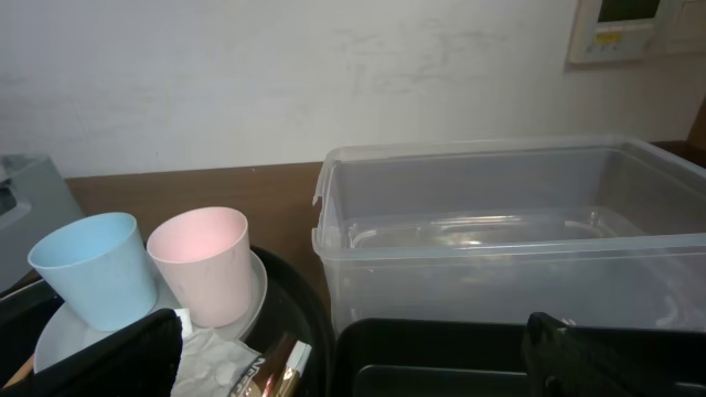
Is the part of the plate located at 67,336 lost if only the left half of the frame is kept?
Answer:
no
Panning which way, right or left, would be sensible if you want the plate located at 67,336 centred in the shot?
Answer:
left
